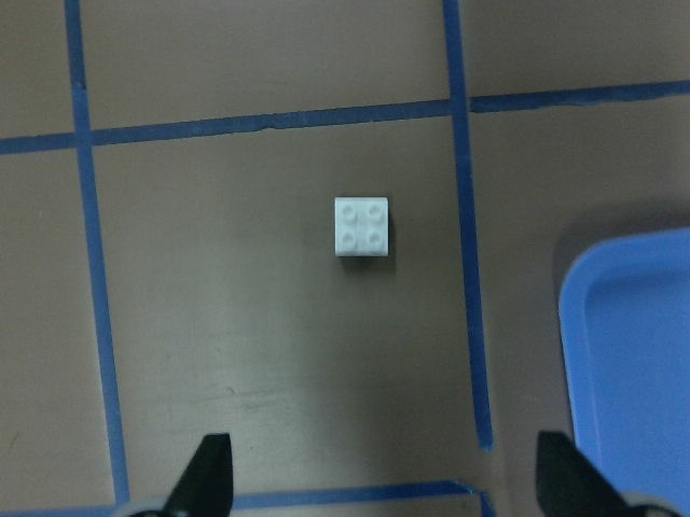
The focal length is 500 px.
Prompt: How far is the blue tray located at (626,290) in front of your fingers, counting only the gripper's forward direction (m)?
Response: 0.156 meters

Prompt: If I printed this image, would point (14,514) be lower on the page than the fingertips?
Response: yes

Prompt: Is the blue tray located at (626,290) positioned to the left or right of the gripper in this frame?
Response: right

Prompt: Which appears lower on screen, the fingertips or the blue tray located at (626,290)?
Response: the fingertips

